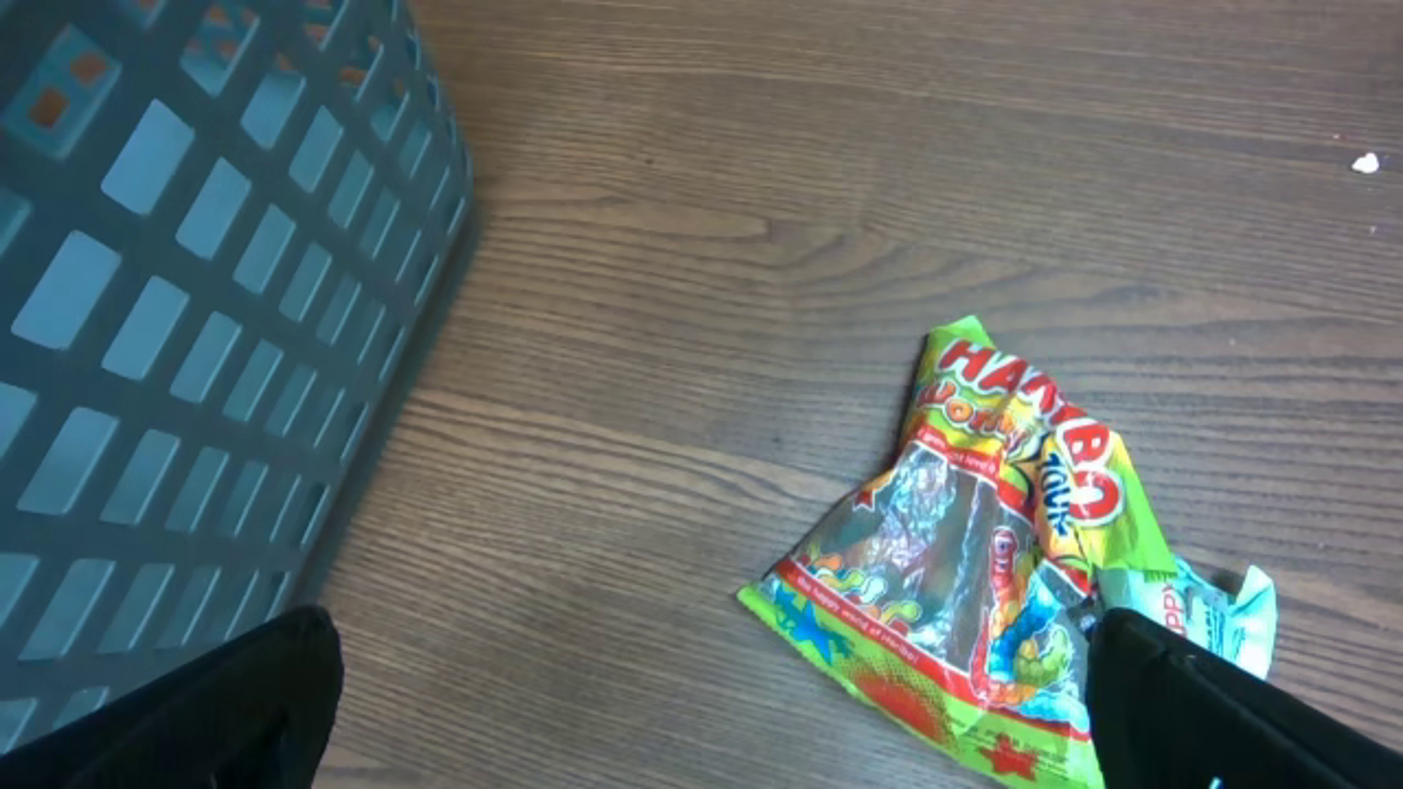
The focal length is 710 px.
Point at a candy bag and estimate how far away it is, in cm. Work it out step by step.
Pixel: (928, 592)
Edges: (897, 718), (1108, 433)
Size in the image = sqrt((1108 - 897)**2 + (718 - 433)**2) = 355 px
Physical size ~ 13.4 cm
Distance from the camera = focal length * physical size / size in the image = 710 * 13.4 / 355 = 26.8 cm
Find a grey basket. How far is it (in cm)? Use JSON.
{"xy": [235, 183], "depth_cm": 19.8}
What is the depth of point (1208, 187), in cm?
34.5
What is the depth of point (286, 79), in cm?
20.5
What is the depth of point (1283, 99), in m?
0.356
